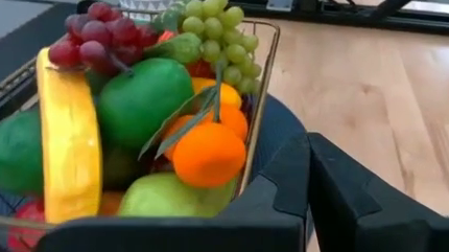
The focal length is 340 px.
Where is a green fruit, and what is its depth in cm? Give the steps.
Position in the image: (10, 157)
Edge pixels: (10, 116), (10, 191)
Span in the image = 191 − 116 = 75 px
Physical span ≈ 5.3 cm
Depth = focal length × physical span / span in the image = 340 × 5.3 / 75 = 24.0 cm
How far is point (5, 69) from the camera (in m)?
1.92
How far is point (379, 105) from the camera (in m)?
0.48
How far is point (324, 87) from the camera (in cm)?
51.0
